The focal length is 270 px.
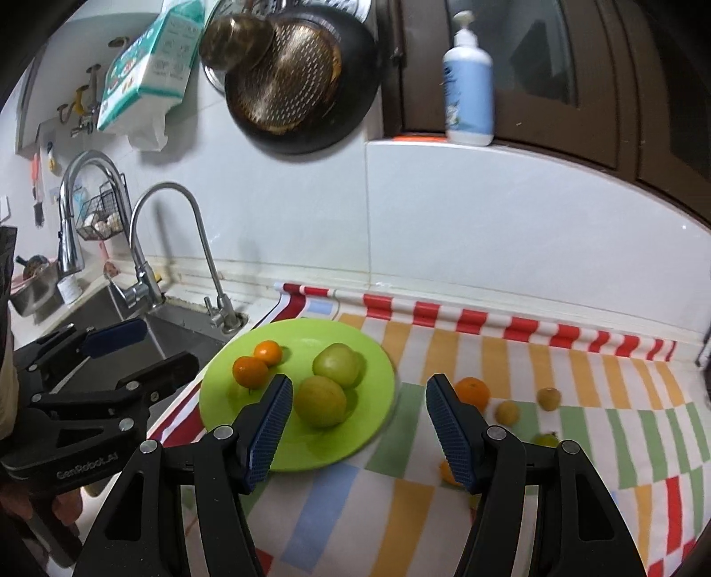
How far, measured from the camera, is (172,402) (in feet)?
0.932

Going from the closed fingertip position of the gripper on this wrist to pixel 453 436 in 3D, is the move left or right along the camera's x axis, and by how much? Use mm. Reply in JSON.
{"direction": "right", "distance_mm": 31}

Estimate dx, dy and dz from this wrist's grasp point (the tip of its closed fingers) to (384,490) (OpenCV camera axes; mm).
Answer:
(20, 123, 67)

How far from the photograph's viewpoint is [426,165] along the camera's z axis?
0.288 m

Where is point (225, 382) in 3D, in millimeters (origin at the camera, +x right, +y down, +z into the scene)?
(-156, 90, 284)

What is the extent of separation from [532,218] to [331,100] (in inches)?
10.68

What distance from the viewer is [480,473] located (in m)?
0.061

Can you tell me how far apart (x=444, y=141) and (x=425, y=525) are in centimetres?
39.9

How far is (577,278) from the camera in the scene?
0.933ft

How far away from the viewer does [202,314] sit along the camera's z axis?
0.466m

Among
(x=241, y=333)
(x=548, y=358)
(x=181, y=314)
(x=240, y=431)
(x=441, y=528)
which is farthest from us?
(x=181, y=314)

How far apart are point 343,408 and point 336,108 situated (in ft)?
1.037

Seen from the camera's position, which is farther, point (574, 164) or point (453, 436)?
point (574, 164)

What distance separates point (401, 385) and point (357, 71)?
0.360 meters

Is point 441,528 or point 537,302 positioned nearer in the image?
point 441,528

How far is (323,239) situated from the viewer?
0.392 meters

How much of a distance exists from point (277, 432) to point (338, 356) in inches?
7.29

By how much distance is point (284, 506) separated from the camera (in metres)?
0.181

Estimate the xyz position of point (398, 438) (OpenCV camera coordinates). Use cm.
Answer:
(3.8, 12.9, 24.1)

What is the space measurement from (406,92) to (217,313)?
0.436m

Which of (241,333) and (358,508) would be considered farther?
(241,333)

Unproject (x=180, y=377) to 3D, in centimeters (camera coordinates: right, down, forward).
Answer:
(-9.6, 3.8, 12.1)

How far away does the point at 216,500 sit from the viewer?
0.046m

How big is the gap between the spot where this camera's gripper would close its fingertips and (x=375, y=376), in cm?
16.8

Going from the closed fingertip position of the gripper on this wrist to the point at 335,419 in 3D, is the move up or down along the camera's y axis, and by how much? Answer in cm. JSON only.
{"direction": "down", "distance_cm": 6.8}

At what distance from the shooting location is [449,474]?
0.191 metres

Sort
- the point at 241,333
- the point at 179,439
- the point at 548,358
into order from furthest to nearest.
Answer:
1. the point at 241,333
2. the point at 548,358
3. the point at 179,439
